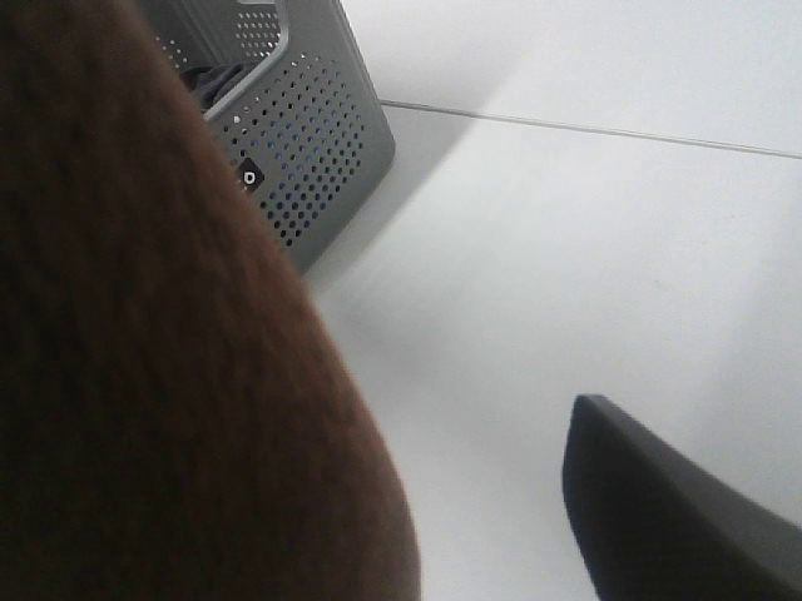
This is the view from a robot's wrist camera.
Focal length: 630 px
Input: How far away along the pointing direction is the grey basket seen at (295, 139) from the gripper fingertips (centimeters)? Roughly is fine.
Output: 27 centimeters
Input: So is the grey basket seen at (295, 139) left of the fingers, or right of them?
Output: left
